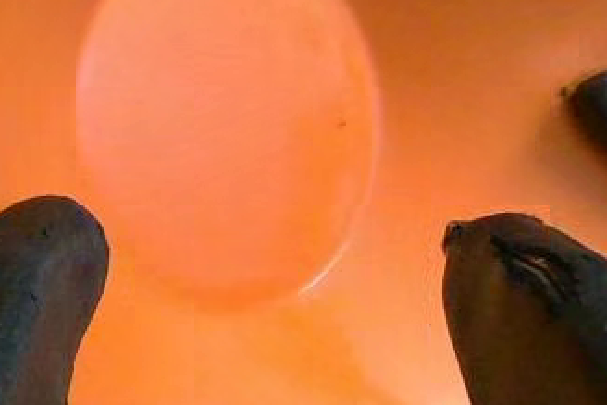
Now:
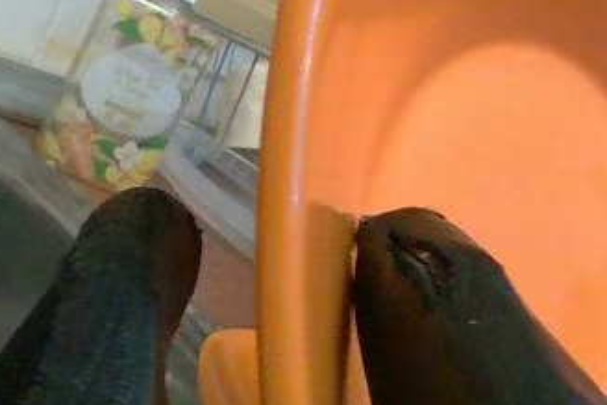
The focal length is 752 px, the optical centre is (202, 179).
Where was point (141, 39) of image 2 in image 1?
out of view
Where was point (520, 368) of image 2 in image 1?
on the gripper
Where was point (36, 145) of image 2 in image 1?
out of view
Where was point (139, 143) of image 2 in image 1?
out of view
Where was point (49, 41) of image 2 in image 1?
out of view
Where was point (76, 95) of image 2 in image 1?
out of view
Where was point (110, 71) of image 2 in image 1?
out of view
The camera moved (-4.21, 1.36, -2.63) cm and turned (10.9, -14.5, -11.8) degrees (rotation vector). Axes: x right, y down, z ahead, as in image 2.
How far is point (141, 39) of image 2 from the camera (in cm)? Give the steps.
In image 1: out of view, so can't triangulate
Depth: about 45.5 cm
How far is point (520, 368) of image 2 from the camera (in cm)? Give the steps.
In image 1: it moves with the camera, so can't triangulate
Depth: about 6.6 cm
